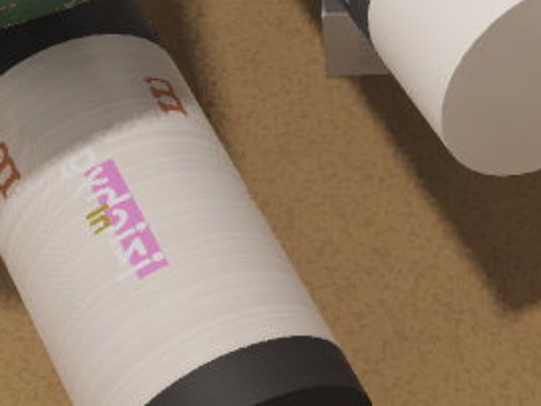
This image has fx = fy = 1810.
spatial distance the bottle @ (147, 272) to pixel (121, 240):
12 mm
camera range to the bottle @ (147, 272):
436 mm
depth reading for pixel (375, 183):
524 mm
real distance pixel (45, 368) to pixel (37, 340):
9 mm
